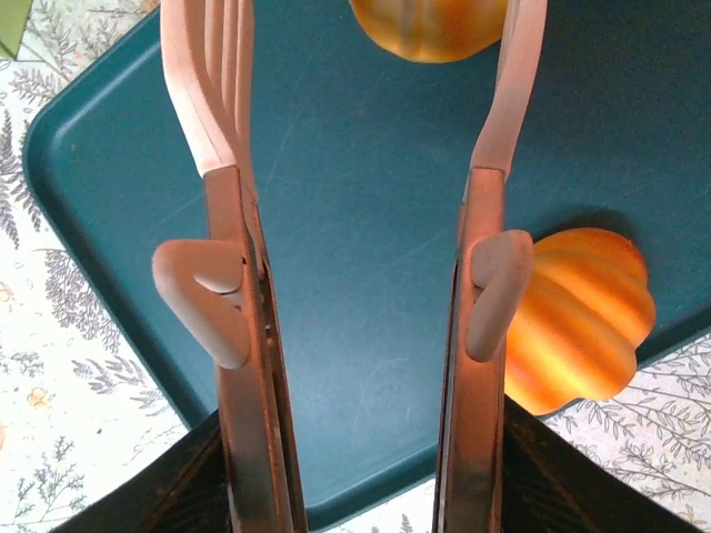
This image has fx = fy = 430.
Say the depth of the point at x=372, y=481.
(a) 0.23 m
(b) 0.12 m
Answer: a
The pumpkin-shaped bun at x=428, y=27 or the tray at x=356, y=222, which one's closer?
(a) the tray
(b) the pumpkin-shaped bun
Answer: b
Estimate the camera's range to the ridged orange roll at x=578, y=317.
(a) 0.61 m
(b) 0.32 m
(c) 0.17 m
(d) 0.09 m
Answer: c
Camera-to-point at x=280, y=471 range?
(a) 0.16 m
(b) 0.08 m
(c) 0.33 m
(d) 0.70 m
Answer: b
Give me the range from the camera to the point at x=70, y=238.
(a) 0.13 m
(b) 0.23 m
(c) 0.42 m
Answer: b
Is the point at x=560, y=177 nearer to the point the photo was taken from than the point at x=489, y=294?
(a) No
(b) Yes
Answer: a
